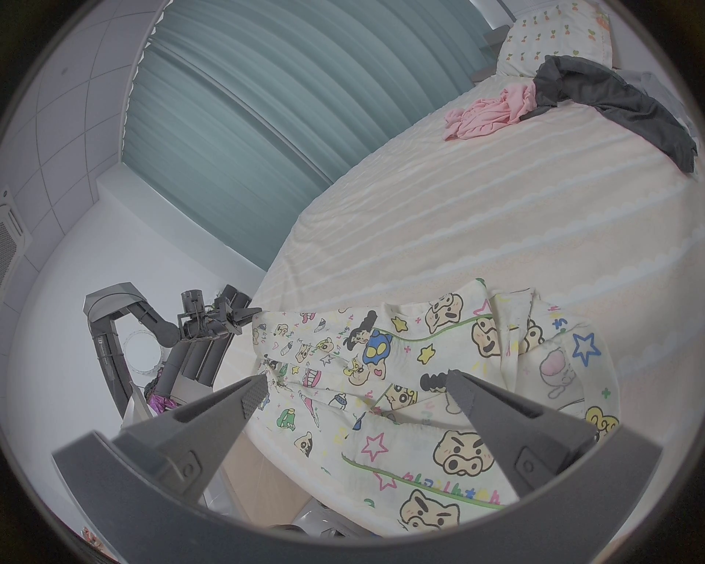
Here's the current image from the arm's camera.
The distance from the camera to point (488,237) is 8.5 inches.
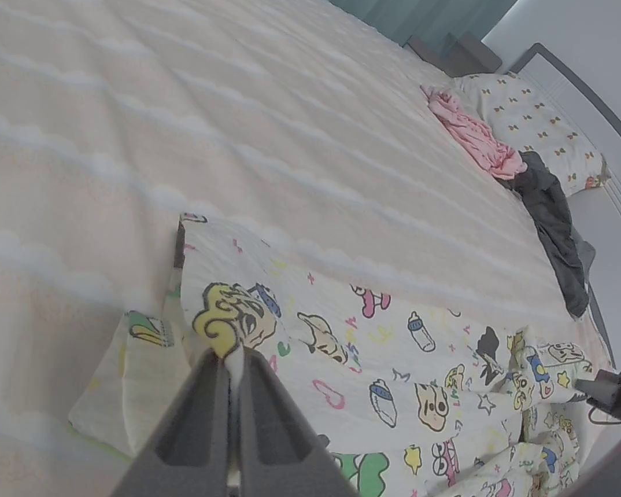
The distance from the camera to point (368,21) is 48.9 inches.
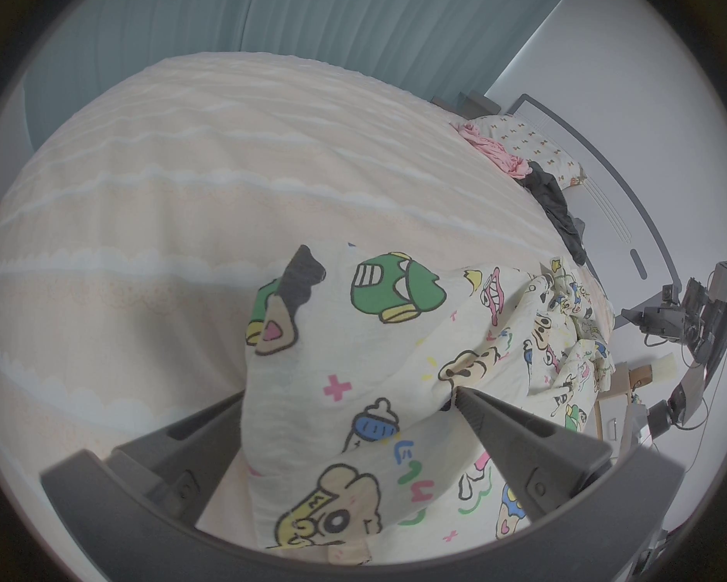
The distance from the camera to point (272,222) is 4.5 inches.
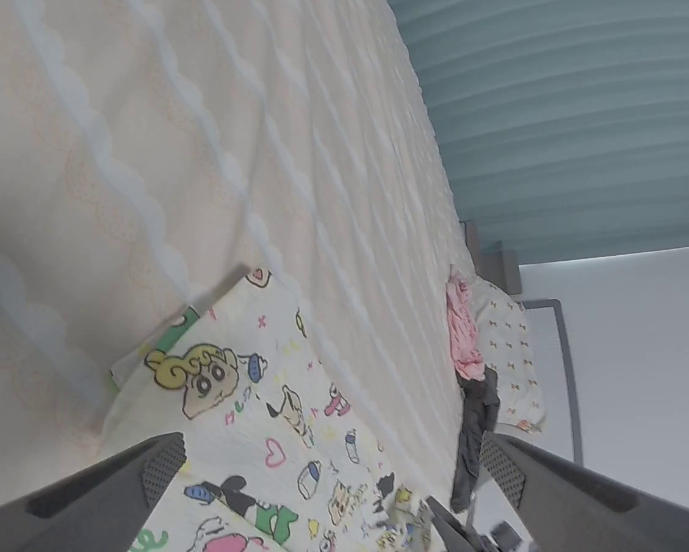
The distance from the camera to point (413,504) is 15.4 inches.
